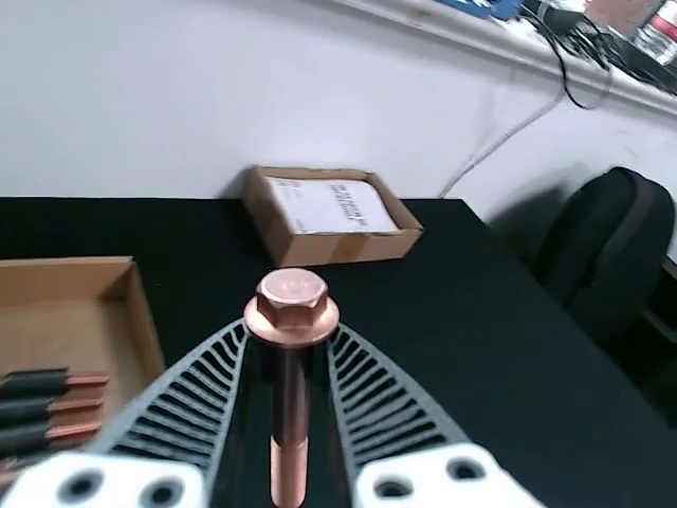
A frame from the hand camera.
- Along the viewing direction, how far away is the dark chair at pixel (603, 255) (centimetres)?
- 88.4 centimetres
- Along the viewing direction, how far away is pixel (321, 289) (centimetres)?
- 11.2 centimetres
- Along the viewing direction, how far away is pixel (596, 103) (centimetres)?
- 77.9 centimetres
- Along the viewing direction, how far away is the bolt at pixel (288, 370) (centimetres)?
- 11.2 centimetres
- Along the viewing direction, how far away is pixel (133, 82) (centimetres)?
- 39.8 centimetres
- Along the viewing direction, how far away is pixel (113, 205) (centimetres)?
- 47.5 centimetres
